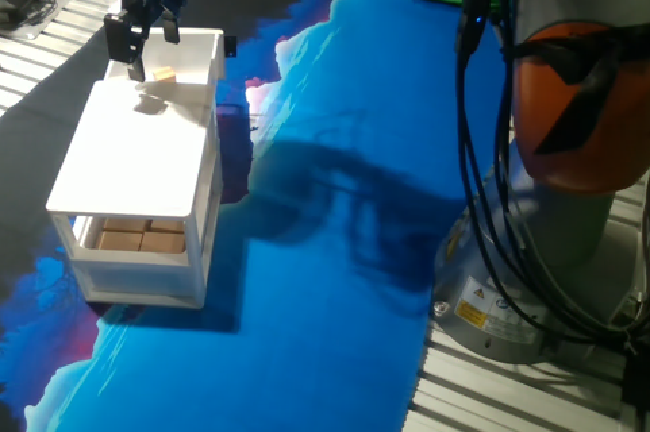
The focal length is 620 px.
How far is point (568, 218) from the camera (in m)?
0.546
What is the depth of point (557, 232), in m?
0.644
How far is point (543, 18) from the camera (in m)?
0.480
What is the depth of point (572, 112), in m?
0.481
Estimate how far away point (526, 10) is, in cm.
49.4
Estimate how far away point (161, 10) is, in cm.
78.0
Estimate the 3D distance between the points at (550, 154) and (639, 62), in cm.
9.2
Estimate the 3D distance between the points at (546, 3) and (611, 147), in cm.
12.1
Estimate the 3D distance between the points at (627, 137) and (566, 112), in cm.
4.6
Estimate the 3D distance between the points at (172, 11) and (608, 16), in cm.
50.3
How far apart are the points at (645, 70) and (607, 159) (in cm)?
7.1
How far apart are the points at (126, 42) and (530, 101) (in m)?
0.443
